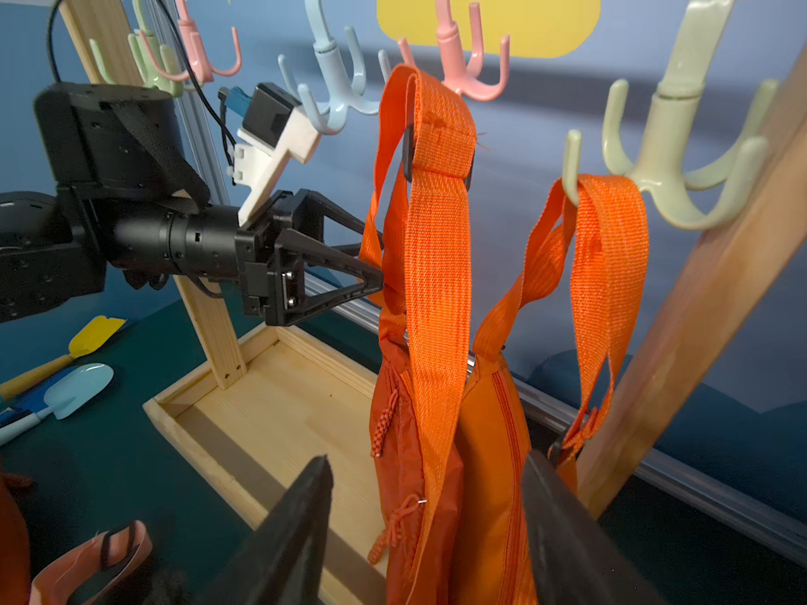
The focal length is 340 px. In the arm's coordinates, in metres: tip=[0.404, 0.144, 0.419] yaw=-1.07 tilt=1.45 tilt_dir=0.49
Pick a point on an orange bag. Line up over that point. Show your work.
Orange bag: pixel (488, 472)
Where the gripper would land: below the image
Error right in the image ≈ 0.093 m
Error up in the image ≈ 0.164 m
Image right, in the arm's axes = (cos(yaw), sin(yaw)) = (cos(-1.07), sin(-1.07)) = (0.480, -0.877)
Image up, in the arm's axes = (-sin(yaw), cos(yaw)) = (0.877, 0.480)
Move = error right × image right + error up × image up = 0.093 × (0.480, -0.877) + 0.164 × (0.877, 0.480) = (0.188, -0.003) m
Goal = tip + move = (0.404, 0.144) + (0.188, -0.003) = (0.592, 0.141) m
Distance to move = √(0.188² + (-0.003)²) = 0.188 m
Lined up to begin with (within 0.02 m)? 0.188 ≥ 0.02, so no
